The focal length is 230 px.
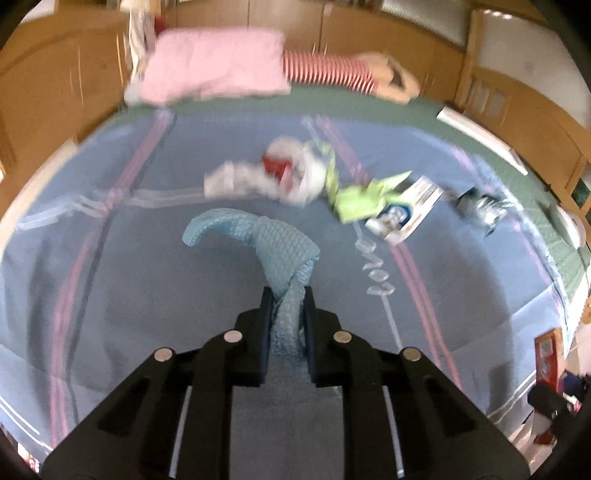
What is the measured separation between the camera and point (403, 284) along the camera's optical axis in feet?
0.626

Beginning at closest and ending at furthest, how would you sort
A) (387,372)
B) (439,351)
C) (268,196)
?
(387,372) < (439,351) < (268,196)

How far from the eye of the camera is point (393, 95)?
73.4 cm

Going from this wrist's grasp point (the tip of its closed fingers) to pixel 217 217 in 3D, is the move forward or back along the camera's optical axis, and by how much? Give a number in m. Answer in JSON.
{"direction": "forward", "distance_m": 0.021}

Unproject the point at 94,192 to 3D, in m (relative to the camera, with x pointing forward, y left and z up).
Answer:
(0.244, 0.286, 0.067)

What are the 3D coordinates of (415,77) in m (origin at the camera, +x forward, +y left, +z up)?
(1.014, -0.831, 1.030)

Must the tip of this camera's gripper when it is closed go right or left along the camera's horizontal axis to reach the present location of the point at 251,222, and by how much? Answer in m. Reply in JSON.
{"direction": "left", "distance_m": 0.022}

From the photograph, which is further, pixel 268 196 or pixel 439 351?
pixel 268 196

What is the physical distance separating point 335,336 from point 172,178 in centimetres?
29.5

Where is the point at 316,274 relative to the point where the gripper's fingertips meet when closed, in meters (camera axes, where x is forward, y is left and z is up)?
(0.064, -0.026, 0.002)

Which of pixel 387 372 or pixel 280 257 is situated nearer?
pixel 387 372

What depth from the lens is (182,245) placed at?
206 mm

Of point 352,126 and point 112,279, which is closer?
point 112,279

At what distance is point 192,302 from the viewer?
6.64 inches

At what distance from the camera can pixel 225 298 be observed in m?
0.174

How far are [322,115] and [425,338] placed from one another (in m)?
0.501

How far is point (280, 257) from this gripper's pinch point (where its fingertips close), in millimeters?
27

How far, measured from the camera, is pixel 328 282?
190 millimetres

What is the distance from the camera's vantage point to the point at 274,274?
11.7cm

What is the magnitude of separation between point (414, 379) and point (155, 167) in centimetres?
38.2

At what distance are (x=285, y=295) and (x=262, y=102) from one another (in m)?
0.591

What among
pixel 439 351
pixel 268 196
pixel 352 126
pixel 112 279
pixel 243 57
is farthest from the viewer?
pixel 243 57

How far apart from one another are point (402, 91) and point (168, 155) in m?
0.965

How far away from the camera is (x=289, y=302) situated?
4.07 inches

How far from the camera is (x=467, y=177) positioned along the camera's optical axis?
0.357 meters

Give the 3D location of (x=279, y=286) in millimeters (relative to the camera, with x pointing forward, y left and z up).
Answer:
(113, 4, -25)
